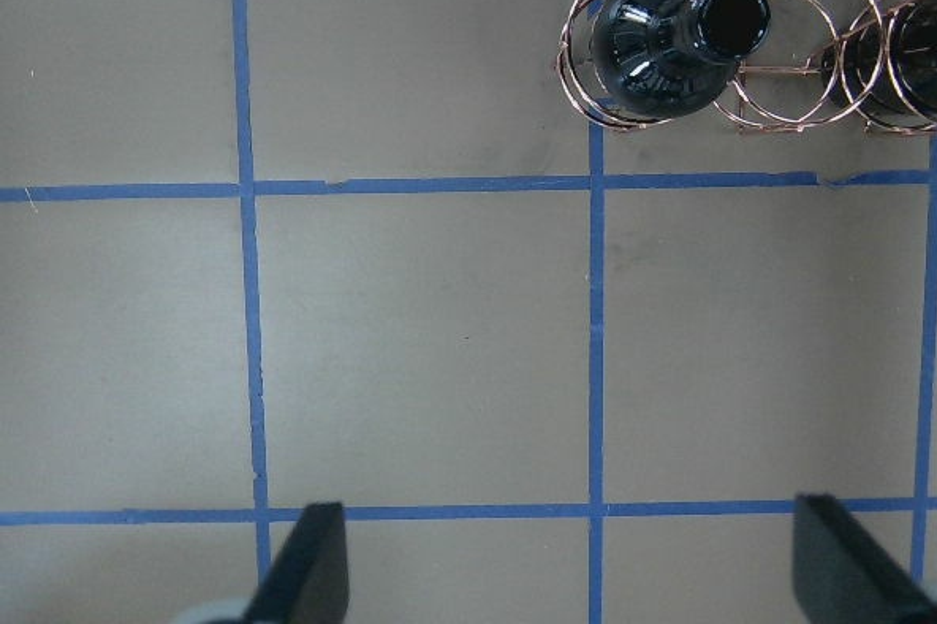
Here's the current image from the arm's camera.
(1) how much to nudge the hand left or right for the bottle at (x=670, y=68)
Report lengths in inches.
Solution: 2.4 to the right
(2) Tell me the along-axis distance from the gripper's tips to the bottle at (x=670, y=68). Report lengths in inches. Number only.
Solution: 7.3
